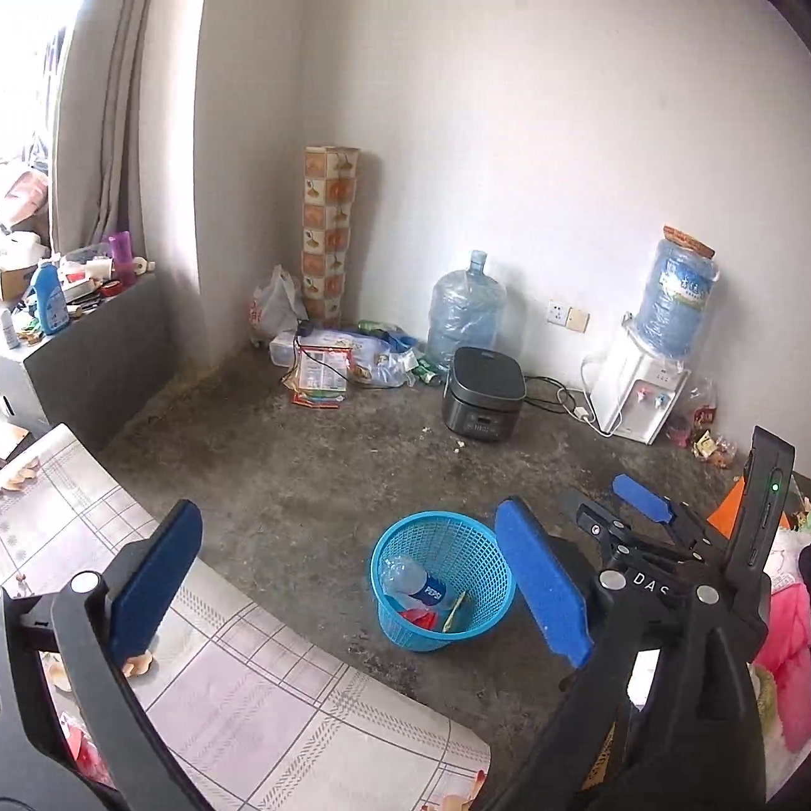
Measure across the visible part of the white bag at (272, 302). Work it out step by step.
True size ≈ 21.0 cm
Endpoints: (249, 311), (299, 294)
Size in the image = √((299 - 249)² + (311 - 294)²) = 53 px
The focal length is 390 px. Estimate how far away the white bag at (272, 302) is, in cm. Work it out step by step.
Distance from the camera = focal length × true size / size in the image = 390 × 21.0 / 53 = 154.5 cm
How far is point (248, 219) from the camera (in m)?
1.27
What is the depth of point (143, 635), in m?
0.07
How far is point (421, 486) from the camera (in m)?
1.02
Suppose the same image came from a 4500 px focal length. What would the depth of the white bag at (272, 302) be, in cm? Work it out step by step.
Distance from the camera = focal length × true size / size in the image = 4500 × 21.0 / 53 = 1783.0 cm
